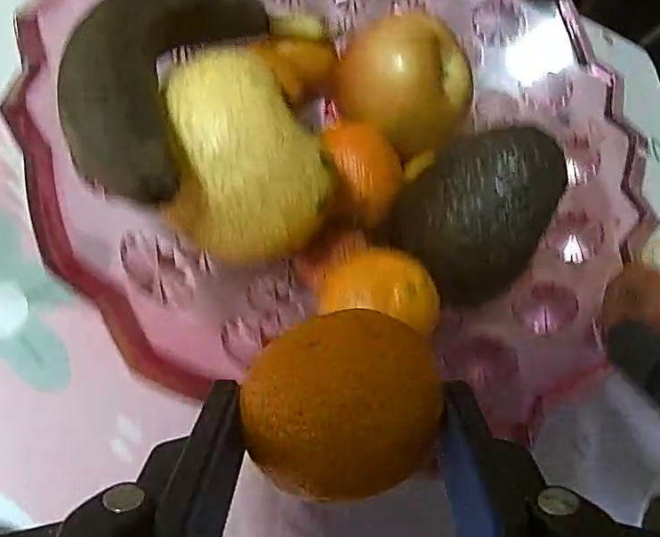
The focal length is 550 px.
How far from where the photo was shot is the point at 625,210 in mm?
227

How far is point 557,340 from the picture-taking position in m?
0.20

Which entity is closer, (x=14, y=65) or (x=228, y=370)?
(x=228, y=370)

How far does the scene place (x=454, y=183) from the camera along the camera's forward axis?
7.13 inches

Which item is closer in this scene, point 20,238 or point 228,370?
point 228,370

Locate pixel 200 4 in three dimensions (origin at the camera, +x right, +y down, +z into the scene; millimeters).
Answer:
(-48, -97, 182)

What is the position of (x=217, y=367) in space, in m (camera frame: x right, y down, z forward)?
(-0.031, 0.027, 0.148)

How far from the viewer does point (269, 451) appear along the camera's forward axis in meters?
0.10

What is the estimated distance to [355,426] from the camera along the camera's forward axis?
0.309ft

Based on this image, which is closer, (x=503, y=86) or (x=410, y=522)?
(x=410, y=522)

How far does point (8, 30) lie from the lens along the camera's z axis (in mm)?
214

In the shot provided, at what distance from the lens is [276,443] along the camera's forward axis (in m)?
0.10

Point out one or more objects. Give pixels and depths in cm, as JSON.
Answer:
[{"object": "pink bowl", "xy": [591, 74], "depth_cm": 24.9}]

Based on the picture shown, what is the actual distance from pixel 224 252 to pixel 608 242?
0.547ft

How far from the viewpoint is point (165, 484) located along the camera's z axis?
83 mm

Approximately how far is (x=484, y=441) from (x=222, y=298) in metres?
0.11

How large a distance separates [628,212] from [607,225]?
0.041 feet

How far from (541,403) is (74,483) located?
17.1cm
